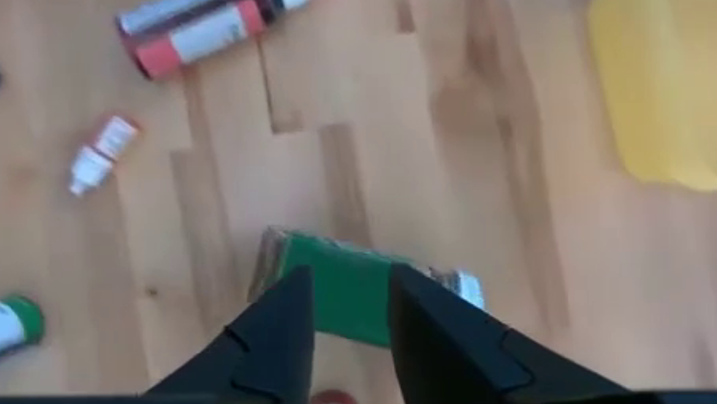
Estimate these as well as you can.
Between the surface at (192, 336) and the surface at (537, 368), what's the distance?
23.7 centimeters.
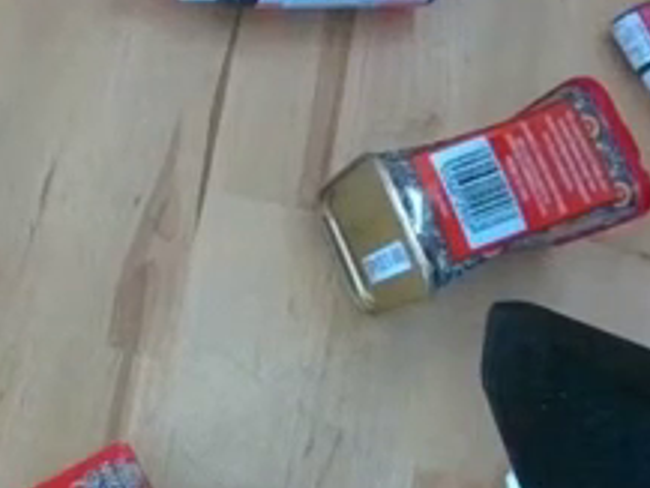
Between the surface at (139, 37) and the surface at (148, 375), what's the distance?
12.6 centimeters.
